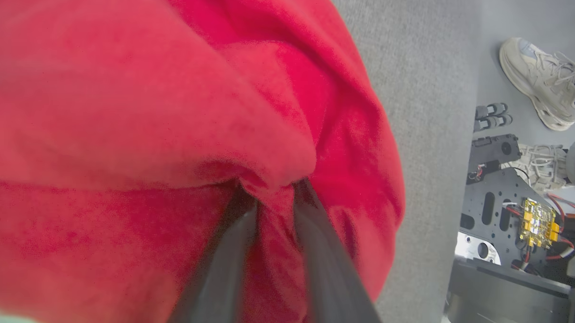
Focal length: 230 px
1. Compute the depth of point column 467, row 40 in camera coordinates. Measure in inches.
6.8 inches
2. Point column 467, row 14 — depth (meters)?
0.178 meters
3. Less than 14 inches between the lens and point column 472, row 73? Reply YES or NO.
YES
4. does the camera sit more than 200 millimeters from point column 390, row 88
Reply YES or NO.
NO
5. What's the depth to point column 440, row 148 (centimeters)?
15.6 centimeters
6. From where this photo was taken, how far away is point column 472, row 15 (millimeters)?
180 millimeters
